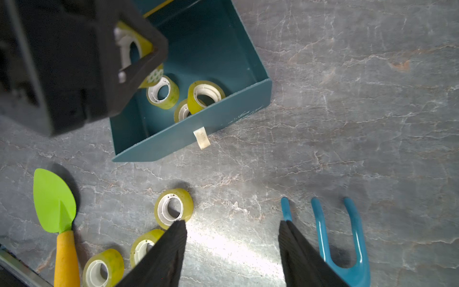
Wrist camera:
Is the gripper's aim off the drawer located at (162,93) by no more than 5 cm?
No.
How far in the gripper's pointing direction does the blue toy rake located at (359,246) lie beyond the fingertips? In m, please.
0.032 m.
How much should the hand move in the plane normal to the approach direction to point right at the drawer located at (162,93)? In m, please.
0.105 m left / 0.037 m up.
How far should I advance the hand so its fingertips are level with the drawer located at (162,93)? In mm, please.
185 mm.
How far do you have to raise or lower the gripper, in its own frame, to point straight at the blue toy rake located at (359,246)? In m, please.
0.063 m down.
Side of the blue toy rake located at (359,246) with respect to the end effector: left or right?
Right.
